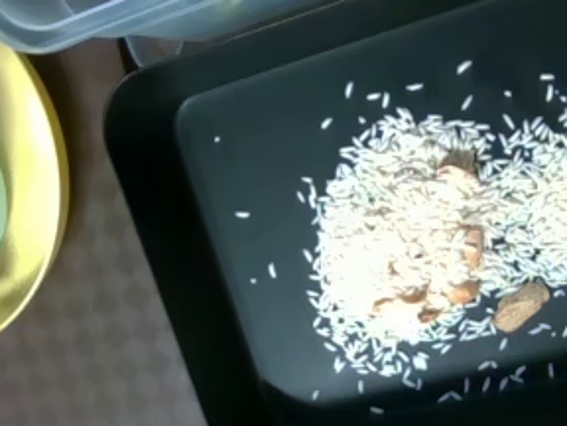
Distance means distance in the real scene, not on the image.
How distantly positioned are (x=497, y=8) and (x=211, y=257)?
6.58 inches

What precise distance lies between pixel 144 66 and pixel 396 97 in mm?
101

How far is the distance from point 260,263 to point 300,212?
0.032m

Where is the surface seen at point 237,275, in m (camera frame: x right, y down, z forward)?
(-0.020, 0.030, 0.309)

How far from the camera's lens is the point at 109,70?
1.028ft

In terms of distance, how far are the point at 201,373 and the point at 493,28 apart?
0.632 feet

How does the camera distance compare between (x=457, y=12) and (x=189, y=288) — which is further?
(x=189, y=288)

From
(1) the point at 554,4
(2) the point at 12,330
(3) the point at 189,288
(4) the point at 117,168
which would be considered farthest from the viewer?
(2) the point at 12,330

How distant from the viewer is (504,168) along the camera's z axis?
26.0 centimetres

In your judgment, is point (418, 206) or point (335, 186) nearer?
point (418, 206)

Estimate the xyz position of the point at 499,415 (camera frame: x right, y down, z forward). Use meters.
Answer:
(0.096, 0.091, 0.270)

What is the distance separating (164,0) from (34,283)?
176mm

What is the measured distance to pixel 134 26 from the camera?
217 mm

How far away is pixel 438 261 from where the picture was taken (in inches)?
10.51

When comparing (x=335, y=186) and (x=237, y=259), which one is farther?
(x=237, y=259)

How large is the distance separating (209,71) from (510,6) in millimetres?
128

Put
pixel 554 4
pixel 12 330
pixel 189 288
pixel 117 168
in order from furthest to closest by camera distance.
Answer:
pixel 12 330, pixel 189 288, pixel 117 168, pixel 554 4

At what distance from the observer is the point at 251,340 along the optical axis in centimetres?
31.3

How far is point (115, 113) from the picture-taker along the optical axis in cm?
27.3

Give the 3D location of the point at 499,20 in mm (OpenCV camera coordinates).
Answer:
(87, -78, 253)

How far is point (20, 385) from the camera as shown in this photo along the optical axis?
35.8 centimetres

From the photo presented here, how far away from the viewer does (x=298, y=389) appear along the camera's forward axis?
1.014ft

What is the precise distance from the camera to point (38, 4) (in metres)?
0.216
